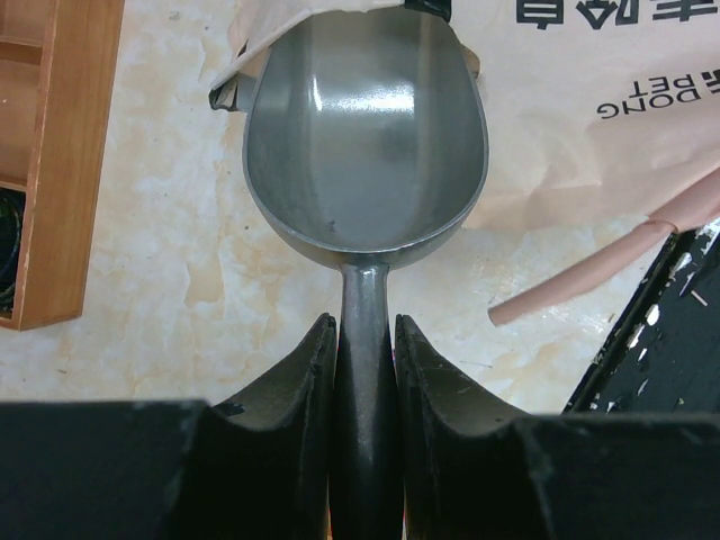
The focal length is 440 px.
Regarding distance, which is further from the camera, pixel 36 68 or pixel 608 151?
pixel 36 68

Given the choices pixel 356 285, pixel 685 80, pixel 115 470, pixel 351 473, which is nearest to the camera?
pixel 115 470

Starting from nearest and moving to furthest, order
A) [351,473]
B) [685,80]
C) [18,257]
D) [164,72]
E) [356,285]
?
1. [351,473]
2. [356,285]
3. [685,80]
4. [18,257]
5. [164,72]

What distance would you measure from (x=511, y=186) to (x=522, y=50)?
0.05 m

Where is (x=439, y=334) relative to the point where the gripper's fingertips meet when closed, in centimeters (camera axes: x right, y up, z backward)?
(4.5, -2.1, -12.7)

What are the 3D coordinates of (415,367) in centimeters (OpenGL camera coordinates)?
(1.1, -2.2, -10.1)

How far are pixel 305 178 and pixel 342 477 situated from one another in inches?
4.14

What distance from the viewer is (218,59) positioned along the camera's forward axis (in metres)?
0.28

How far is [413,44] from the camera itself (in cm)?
16.8

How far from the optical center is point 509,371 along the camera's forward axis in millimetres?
271

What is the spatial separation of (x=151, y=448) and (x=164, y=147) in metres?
0.31

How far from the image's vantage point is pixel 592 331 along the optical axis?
26.2 cm

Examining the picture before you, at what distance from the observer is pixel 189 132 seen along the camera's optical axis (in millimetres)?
292

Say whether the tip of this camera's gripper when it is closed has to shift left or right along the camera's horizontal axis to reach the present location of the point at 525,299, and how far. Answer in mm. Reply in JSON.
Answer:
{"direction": "right", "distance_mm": 53}

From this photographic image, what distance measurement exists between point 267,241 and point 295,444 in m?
0.24

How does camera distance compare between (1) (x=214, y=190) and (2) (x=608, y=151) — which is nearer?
(2) (x=608, y=151)

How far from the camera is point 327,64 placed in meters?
0.17

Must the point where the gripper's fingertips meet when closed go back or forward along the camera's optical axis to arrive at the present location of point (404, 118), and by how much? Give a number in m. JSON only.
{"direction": "forward", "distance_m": 0.022}

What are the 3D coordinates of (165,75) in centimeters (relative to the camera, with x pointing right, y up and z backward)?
(-13.4, 13.0, -29.2)

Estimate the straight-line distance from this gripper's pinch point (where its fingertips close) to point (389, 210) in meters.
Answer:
0.04

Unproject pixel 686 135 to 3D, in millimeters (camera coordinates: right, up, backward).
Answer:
(109, 46, -147)

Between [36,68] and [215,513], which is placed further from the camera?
[36,68]

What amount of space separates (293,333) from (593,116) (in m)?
0.21

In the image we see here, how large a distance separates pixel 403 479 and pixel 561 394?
0.20m

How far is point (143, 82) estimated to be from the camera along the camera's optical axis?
0.967ft

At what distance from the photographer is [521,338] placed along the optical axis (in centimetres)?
26.9

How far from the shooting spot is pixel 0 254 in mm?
264
